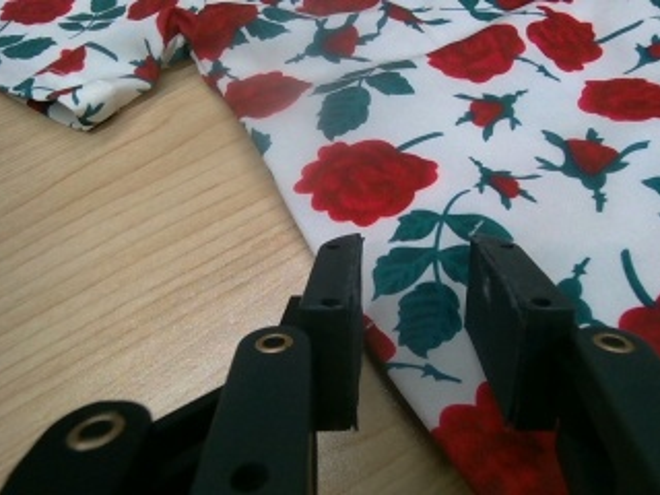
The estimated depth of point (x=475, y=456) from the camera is 78 mm.
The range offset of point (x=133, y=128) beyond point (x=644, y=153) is 63 mm.
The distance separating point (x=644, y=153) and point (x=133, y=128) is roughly 169 mm.
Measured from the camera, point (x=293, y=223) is 133 mm away.
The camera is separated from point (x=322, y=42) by 174 mm.
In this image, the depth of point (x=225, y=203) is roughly 145 mm.
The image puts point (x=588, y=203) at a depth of 103 mm.
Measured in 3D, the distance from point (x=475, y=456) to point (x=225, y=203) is 103 mm.
